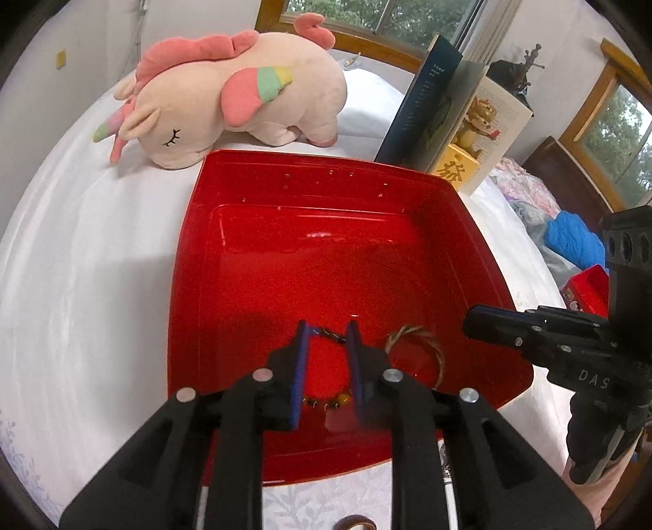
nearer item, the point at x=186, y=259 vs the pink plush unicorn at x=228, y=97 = point at x=186, y=259
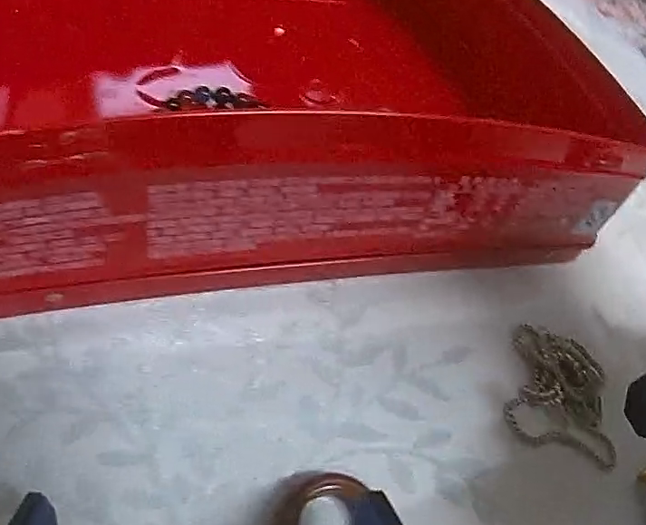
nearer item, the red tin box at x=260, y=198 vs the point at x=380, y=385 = red tin box at x=260, y=198
